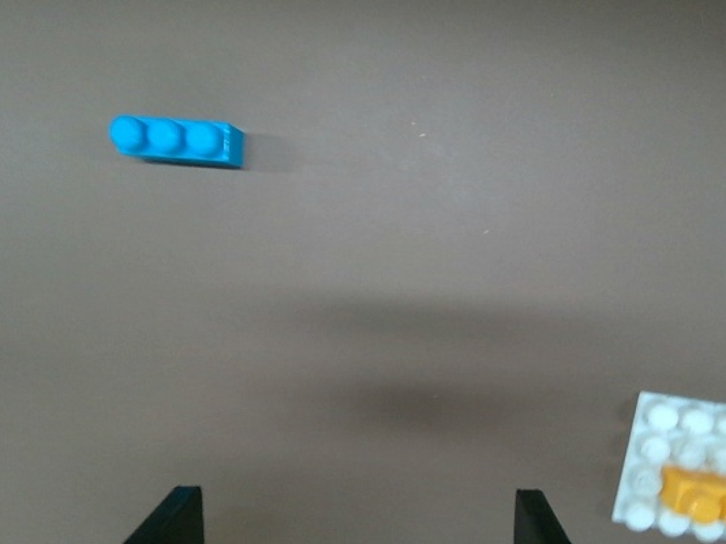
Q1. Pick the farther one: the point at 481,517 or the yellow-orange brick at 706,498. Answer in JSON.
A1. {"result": "point at 481,517"}

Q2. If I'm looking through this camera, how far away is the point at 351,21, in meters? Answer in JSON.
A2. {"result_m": 0.466}

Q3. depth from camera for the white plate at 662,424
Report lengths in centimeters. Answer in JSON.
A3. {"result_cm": 44.4}

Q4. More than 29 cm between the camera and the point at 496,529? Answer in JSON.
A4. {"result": true}

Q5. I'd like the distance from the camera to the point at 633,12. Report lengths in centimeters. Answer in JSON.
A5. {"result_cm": 43.8}

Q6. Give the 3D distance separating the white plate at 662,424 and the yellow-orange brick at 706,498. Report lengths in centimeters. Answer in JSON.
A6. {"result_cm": 6.6}

